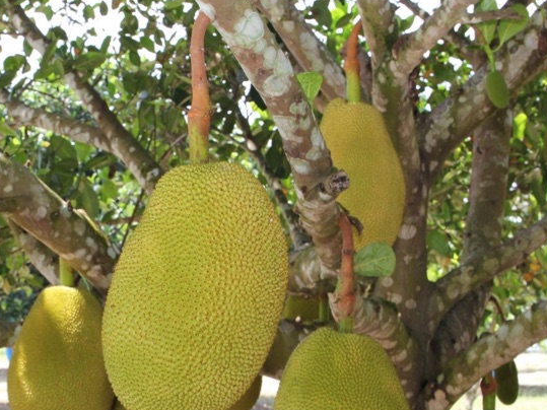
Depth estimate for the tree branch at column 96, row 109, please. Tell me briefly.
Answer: Somewhere near 3.62m.
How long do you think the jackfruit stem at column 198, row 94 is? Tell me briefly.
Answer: 0.22m end to end.
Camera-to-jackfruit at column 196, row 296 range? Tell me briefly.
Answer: 1.87m from the camera.
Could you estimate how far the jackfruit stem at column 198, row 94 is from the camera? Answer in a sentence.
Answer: I'd say 1.90m.
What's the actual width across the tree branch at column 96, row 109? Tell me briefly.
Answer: About 0.05m across.
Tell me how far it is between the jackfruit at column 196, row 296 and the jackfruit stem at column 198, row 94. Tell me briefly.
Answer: approx 0.30m
